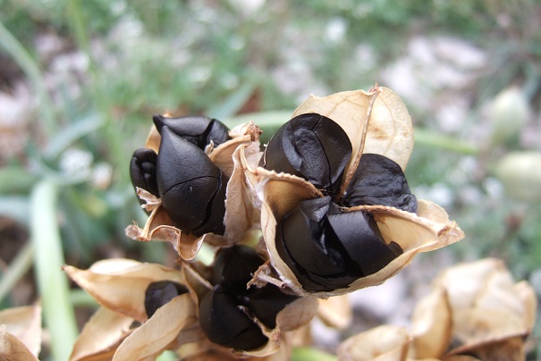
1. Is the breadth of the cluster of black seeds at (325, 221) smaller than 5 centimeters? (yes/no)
Yes.
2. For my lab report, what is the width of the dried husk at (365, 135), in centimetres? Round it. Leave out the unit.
3
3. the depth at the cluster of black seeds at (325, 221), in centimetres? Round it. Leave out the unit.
12
